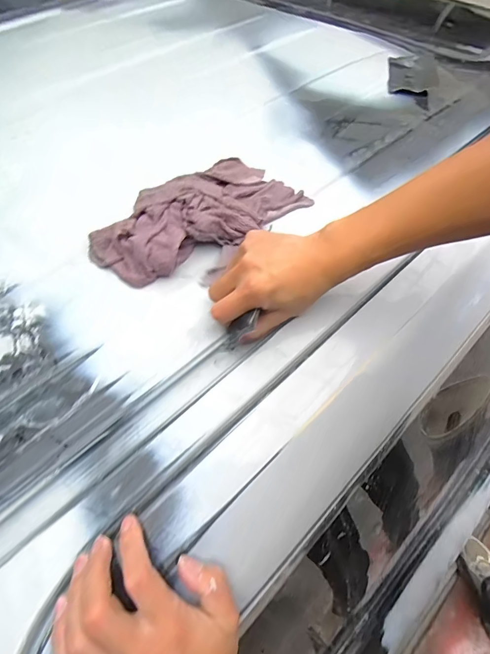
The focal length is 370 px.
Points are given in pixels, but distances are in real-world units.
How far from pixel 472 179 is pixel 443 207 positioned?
0.026m

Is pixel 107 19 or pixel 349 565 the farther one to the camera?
pixel 107 19

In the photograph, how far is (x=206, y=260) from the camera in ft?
1.327

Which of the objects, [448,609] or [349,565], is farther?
[448,609]

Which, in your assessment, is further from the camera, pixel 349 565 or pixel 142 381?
pixel 349 565

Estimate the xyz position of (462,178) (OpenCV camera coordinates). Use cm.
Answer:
(16.8, -11.4, 28.2)

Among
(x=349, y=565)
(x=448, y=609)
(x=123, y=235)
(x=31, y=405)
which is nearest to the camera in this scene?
(x=31, y=405)

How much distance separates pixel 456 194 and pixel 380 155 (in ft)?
0.888

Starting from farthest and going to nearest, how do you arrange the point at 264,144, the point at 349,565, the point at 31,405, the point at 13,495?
the point at 349,565
the point at 264,144
the point at 31,405
the point at 13,495

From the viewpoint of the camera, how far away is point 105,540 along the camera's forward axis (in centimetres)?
27.1

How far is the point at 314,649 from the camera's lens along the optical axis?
0.615 m

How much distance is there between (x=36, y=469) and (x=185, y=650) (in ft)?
0.570

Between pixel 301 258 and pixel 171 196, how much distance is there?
0.175 meters

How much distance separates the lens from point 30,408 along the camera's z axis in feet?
1.050

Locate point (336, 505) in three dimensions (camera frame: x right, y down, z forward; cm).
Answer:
(8.7, 17.0, 35.0)

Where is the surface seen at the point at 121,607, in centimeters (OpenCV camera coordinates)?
(-8.1, 18.3, 23.9)

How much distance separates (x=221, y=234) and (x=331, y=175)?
0.207 m

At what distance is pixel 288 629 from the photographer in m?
0.628

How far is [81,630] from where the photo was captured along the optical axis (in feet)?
0.737

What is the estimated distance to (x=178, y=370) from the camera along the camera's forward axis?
35.2cm

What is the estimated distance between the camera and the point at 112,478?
0.293 metres

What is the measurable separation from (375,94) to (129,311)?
0.552 metres

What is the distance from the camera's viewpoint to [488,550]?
1.104 metres
